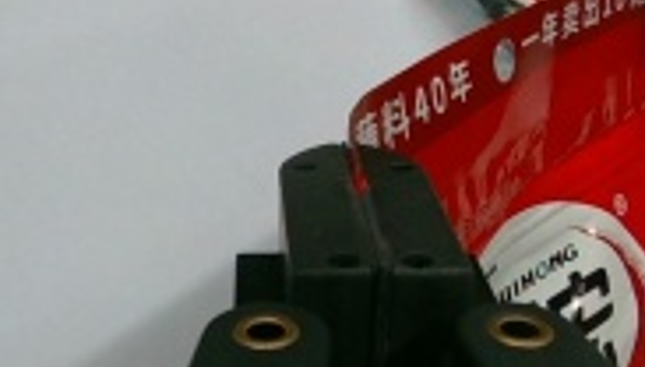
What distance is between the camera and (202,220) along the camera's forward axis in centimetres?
28.8

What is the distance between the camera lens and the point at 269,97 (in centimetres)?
33.2

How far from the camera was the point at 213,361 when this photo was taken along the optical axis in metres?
0.07

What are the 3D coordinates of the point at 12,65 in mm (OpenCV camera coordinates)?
(-132, -50, 326)

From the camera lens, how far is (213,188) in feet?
0.98

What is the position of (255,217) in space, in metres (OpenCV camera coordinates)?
(-0.026, 0.013, 0.292)

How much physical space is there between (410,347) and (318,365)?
1.6 centimetres

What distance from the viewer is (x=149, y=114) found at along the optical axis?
1.042ft

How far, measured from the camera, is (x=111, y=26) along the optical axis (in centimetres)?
34.8

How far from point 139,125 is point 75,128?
25mm

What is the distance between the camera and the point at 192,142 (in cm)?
31.1

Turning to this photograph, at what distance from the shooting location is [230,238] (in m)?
0.28

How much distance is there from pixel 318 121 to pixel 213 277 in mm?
88

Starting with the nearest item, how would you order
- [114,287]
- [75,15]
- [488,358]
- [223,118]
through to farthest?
[488,358]
[114,287]
[223,118]
[75,15]

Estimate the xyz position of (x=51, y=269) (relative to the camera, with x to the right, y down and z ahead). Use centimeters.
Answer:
(-9.6, 3.1, 26.6)

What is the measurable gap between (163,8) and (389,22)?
10.5 cm

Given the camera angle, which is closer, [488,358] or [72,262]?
[488,358]

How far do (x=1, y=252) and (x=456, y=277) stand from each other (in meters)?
0.23

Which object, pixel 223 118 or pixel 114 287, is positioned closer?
pixel 114 287

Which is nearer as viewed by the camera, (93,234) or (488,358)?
(488,358)

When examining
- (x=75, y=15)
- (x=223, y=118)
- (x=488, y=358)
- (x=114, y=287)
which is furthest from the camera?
(x=75, y=15)

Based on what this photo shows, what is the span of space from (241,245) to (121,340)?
0.06 m

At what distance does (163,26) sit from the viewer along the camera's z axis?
1.153 feet
